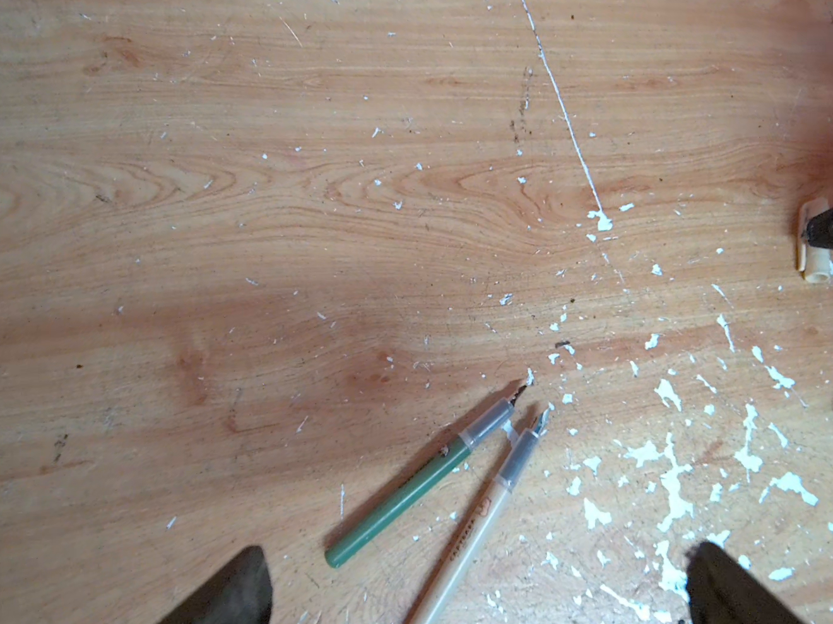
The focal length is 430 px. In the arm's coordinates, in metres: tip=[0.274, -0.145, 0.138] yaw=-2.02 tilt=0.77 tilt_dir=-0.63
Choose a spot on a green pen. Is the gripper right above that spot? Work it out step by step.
Green pen: at (421, 482)
Going straight down, the gripper lands at: (425, 507)
Offset right in the picture: about -0.003 m
Offset up in the picture: about 0.012 m
Picture right, in the arm's axes = (cos(yaw), sin(yaw)) = (cos(-2.02), sin(-2.02)) = (-0.434, -0.901)
Picture up, in the arm's axes = (-sin(yaw), cos(yaw)) = (0.901, -0.434)
Move = offset right * picture right + offset up * picture up = -0.003 * (-0.434, -0.901) + 0.012 * (0.901, -0.434) = (0.012, -0.003) m
New position = tip + move = (0.274, -0.145) + (0.012, -0.003) = (0.286, -0.148) m
Distance to move = sqrt(0.012^2 + (-0.003)^2) = 0.012 m
Lined up (within 0.02 m)? 0.012 < 0.02, so yes
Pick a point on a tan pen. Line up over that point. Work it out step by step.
Tan pen: at (474, 531)
Going straight down, the gripper lands at: (425, 507)
Offset right in the picture: about 0.024 m
Offset up in the picture: about -0.010 m
Picture right, in the arm's axes = (cos(yaw), sin(yaw)) = (cos(-2.02), sin(-2.02)) = (-0.434, -0.901)
Picture up, in the arm's axes = (-sin(yaw), cos(yaw)) = (0.901, -0.434)
Move = offset right * picture right + offset up * picture up = 0.024 * (-0.434, -0.901) + (-0.010) * (0.901, -0.434) = (-0.019, -0.017) m
New position = tip + move = (0.274, -0.145) + (-0.019, -0.017) = (0.255, -0.162) m
Distance to move = sqrt((-0.019)^2 + (-0.017)^2) = 0.025 m
Lined up already (within 0.02 m)? 0.025 >= 0.02, so no
